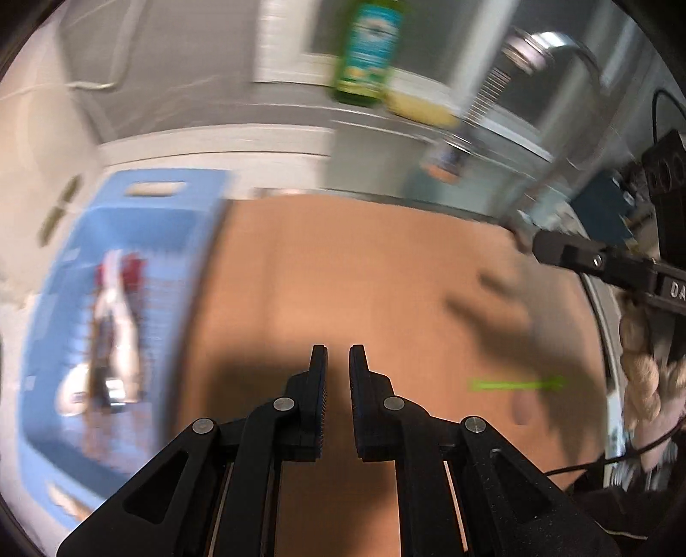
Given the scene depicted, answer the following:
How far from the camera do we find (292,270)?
258 mm

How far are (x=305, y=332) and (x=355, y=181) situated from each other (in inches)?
9.07

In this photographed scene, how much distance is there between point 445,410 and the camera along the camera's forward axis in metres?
0.212

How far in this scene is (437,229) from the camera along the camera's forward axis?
0.312 m

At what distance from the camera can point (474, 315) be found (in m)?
0.263

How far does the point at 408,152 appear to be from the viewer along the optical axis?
314 millimetres

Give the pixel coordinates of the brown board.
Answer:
[343, 278]

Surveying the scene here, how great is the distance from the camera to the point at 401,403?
0.076m

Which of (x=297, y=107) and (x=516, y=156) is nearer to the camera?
(x=297, y=107)

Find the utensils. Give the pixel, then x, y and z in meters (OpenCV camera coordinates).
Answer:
(114, 325), at (-0.229, 0.042, 0.194)

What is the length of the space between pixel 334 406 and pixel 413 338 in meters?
0.099

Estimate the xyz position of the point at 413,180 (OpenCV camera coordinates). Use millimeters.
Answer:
(113, -155, 356)

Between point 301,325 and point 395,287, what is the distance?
102 millimetres

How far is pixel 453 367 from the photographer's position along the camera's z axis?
0.233 meters

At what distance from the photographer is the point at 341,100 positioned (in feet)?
1.111

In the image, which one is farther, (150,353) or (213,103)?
(213,103)

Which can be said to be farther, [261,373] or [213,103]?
[213,103]

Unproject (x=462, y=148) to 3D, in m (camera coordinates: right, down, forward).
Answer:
(0.125, -0.136, 0.214)

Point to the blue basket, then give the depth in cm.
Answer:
(128, 300), 21.4 cm

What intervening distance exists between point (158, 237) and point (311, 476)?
0.276 m
